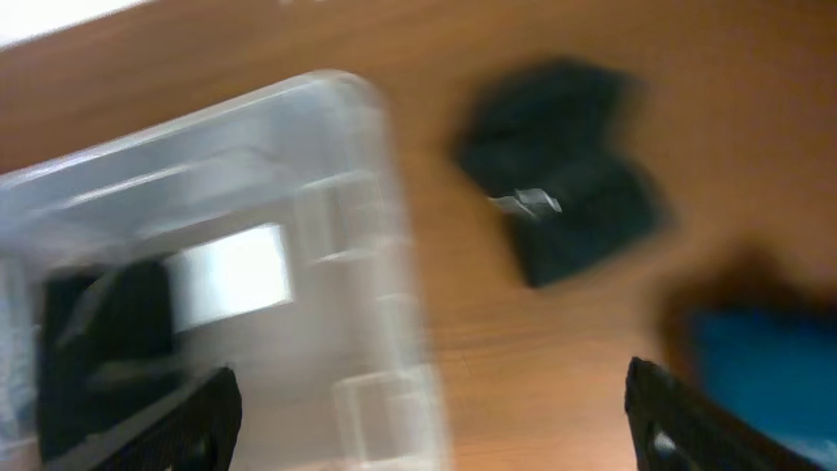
remaining stroke from the gripper tips to the black garment located at <532, 149> - 275 mm
the black garment located at <532, 149> offset left or right of the fingertips - Right 95 mm
required lateral move for the container located at <249, 189> - Left
the container located at <249, 189> camera distance - 357 mm
